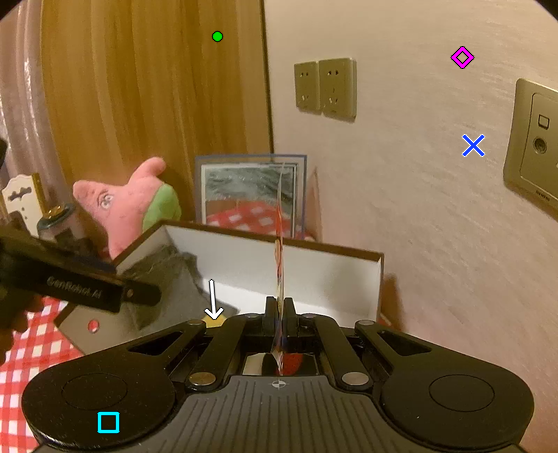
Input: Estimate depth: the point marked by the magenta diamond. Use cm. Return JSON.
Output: {"result_cm": 13.7}
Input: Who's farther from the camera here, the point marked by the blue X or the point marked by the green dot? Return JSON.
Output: {"result": "point marked by the green dot"}
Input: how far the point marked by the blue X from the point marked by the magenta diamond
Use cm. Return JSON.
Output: {"result_cm": 8.1}
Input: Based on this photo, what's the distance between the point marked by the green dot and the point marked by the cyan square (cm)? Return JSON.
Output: {"result_cm": 60.6}
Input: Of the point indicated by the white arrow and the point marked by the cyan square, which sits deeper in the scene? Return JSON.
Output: {"result": "point indicated by the white arrow"}
